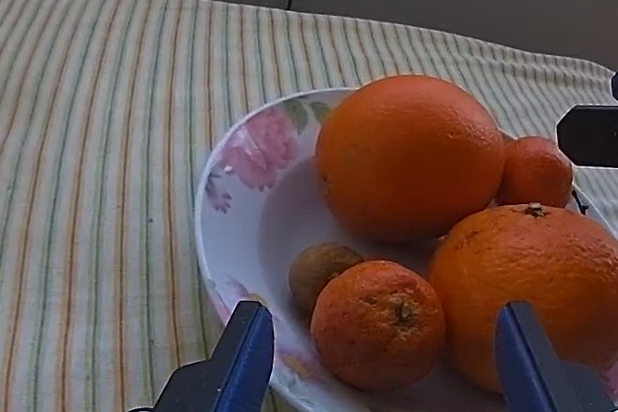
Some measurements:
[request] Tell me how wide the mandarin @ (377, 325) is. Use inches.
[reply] ~1.5 in
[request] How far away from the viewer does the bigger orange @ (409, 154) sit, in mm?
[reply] ~195 mm
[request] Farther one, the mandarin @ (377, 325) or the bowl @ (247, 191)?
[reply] the bowl
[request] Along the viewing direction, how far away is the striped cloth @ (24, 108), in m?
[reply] ~0.220 m
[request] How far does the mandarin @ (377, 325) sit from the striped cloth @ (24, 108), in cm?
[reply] ~18.7 cm
